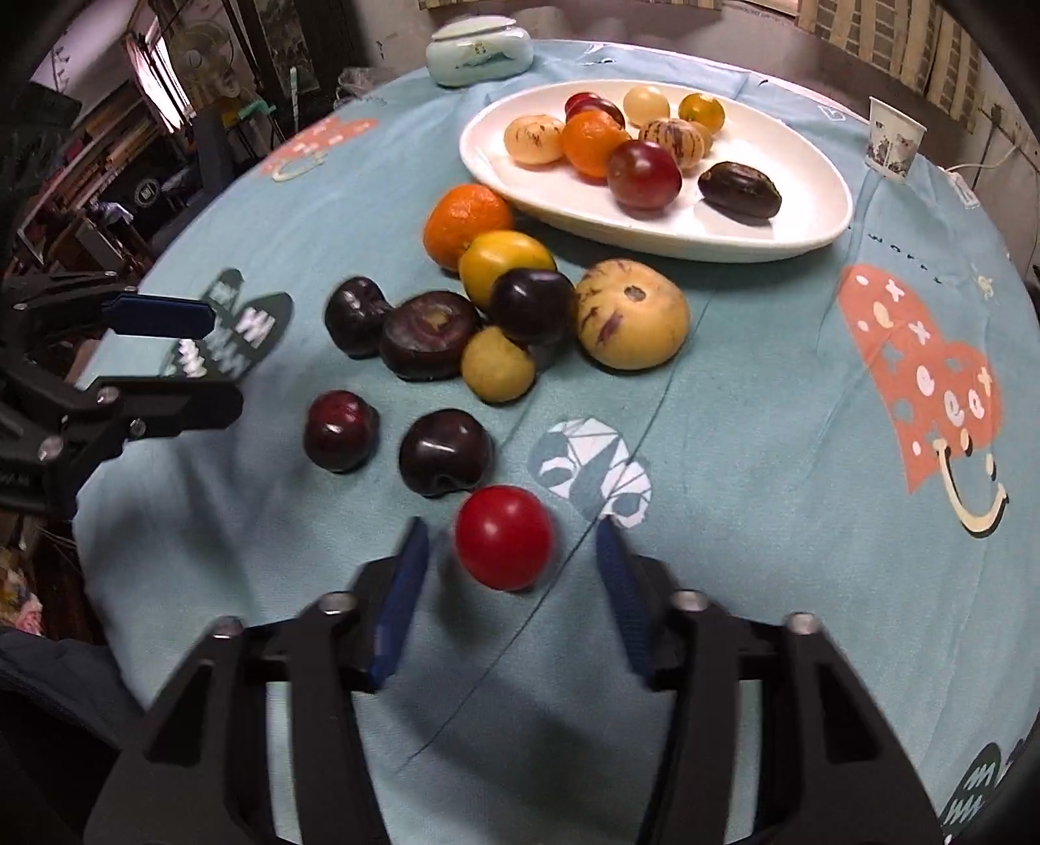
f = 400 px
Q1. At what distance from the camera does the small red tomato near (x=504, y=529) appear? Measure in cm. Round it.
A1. 11 centimeters

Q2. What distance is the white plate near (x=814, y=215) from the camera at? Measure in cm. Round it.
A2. 16 centimeters

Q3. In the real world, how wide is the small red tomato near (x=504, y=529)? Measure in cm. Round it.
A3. 3 centimeters

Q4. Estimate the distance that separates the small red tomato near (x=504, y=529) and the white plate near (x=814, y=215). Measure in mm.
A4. 244 millimeters

